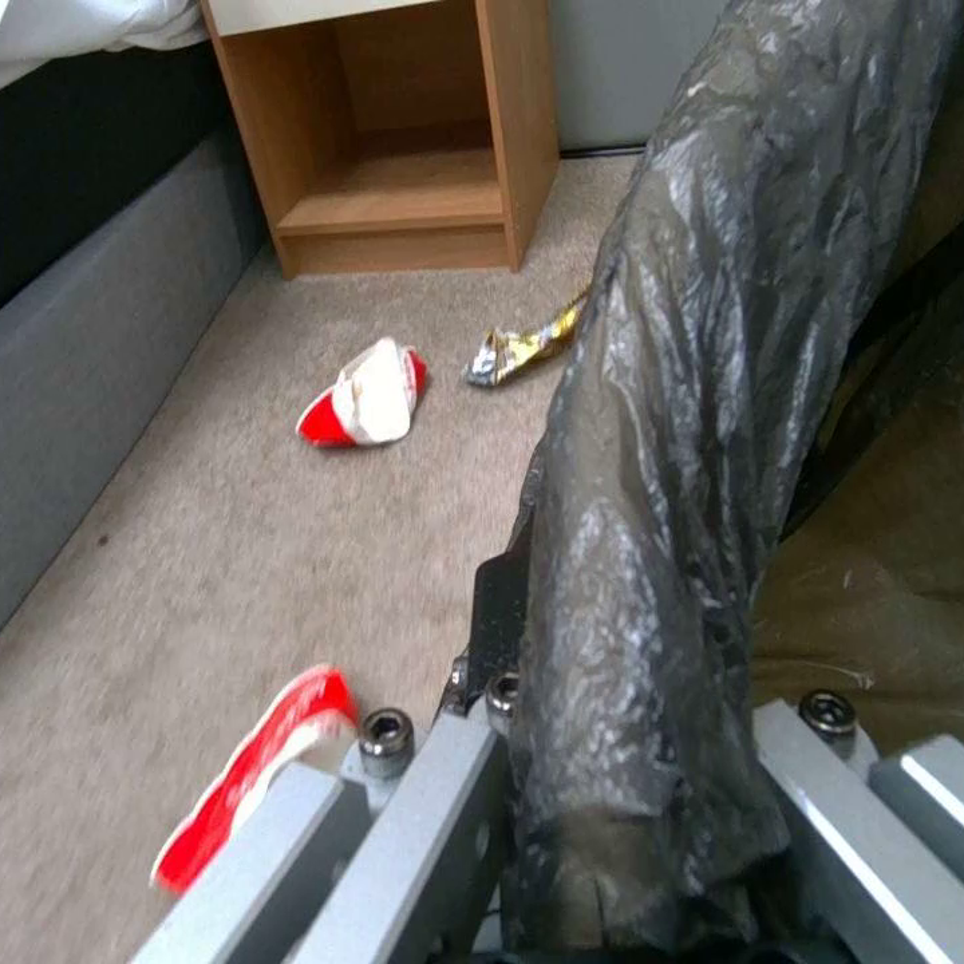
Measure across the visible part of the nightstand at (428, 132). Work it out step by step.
Physical size ~ 44.1 cm
Edges: (242, 138), (554, 129)
Apparent size = sqrt((554 - 242)**2 + (138 - 129)**2) = 312 px
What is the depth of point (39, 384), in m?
0.607
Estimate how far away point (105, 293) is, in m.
0.677
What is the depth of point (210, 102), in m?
0.826
